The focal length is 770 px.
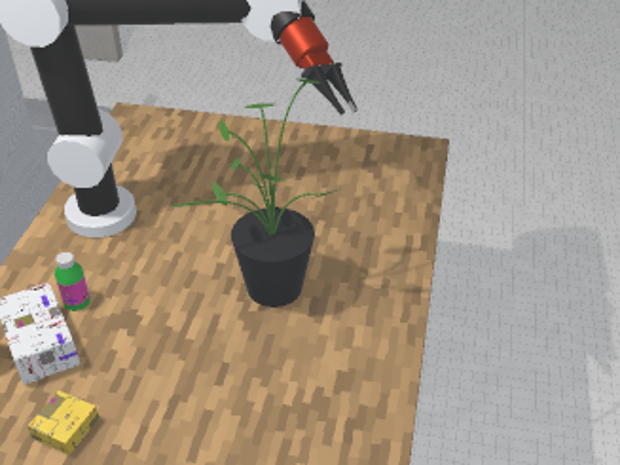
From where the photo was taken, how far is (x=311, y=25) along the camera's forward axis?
1.390 metres

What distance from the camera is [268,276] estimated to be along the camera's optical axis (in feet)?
4.435

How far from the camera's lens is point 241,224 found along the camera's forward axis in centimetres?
139.4

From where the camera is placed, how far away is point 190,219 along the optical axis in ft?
5.303

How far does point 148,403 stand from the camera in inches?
49.34

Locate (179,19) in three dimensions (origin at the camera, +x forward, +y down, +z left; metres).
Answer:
(1.371, -0.368, 0.231)

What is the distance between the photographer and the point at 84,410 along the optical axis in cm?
120.1

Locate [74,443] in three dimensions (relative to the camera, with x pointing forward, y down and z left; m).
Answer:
(1.179, 0.328, 0.369)

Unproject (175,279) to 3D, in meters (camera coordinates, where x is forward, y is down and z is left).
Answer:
(1.477, 0.092, 0.261)

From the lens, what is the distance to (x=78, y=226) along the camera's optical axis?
1553 mm

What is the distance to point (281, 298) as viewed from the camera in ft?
4.617

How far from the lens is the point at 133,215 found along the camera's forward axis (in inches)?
63.12
